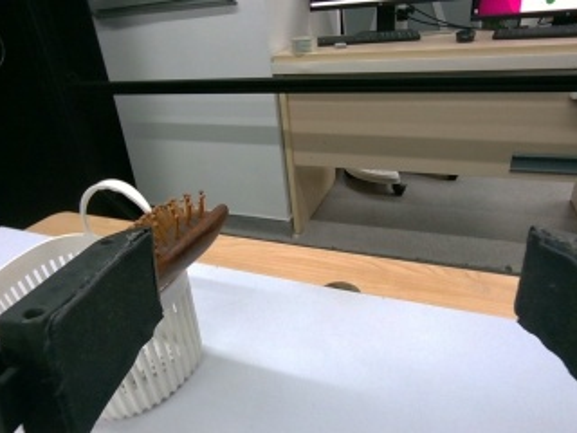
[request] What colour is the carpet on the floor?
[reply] Grey
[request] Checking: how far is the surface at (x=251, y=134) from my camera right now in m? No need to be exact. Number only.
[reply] 1.5
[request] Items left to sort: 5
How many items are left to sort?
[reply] There are 5 items left to sort.
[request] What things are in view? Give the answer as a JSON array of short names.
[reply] ["basket", "hairbrush", "gripper fingers", "table", "desk", "monitors", "keyboards", "mouse", "chair base"]
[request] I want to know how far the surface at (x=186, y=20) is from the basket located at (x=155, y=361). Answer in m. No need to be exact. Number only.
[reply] 1.4
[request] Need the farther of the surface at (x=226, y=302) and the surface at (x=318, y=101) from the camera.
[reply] surface at (x=318, y=101)
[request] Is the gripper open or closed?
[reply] Open
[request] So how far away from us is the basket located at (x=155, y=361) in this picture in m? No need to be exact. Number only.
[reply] 0.3
